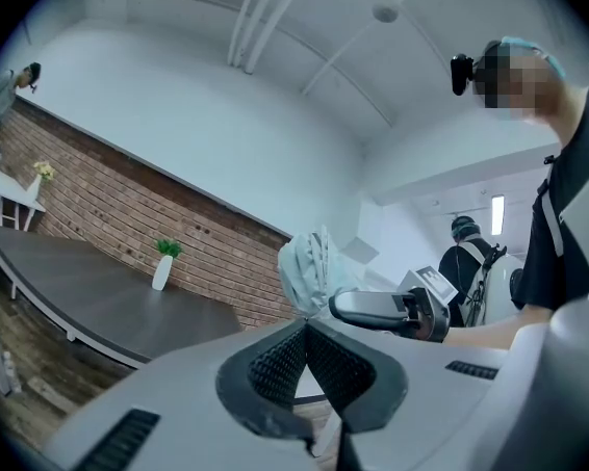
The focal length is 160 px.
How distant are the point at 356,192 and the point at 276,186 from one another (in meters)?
0.927

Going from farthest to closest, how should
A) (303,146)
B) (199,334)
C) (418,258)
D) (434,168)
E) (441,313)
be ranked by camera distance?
(418,258)
(303,146)
(434,168)
(199,334)
(441,313)

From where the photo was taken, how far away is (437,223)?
2.674 m

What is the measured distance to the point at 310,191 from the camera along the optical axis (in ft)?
4.715

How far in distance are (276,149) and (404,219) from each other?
2341 mm

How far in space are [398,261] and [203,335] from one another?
2465mm

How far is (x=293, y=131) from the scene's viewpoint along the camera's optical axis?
1444mm

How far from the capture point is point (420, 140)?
1.196 meters

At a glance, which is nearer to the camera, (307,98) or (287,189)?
(287,189)

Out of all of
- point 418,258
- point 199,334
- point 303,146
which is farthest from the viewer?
point 418,258

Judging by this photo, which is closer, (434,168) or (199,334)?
(199,334)

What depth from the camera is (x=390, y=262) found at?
1.937 meters

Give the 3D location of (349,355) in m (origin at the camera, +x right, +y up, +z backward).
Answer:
(0.025, -0.057, -0.060)

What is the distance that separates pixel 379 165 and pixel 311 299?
197.5 cm

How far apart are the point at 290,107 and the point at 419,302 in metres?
2.007

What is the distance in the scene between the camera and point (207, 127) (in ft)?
3.459

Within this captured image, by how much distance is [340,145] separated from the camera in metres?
1.766

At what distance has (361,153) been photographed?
1.967 meters

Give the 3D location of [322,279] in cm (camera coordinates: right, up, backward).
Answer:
(3.1, -4.9, -17.1)

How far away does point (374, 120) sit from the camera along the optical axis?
1.650m

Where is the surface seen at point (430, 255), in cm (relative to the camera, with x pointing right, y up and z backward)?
(316.8, -43.2, -289.8)

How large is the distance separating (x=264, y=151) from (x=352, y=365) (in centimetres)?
147.1

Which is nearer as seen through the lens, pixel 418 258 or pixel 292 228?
pixel 292 228
